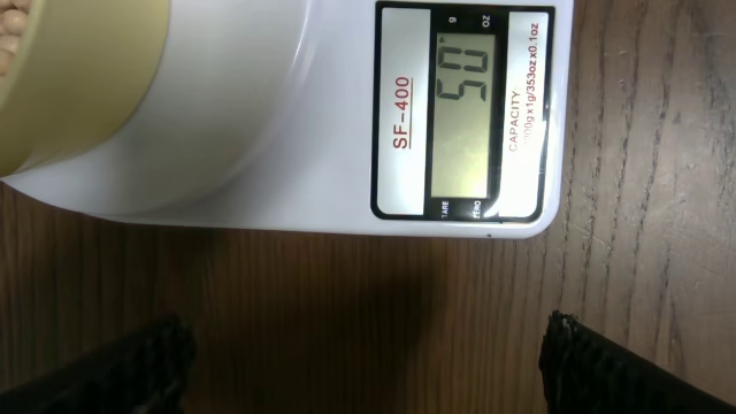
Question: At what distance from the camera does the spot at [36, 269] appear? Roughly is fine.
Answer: 7 in

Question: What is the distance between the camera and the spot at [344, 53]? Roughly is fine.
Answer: 5 in

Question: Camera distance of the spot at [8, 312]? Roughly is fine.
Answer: 7 in

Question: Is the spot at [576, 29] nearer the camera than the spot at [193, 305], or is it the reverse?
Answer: the spot at [576, 29]

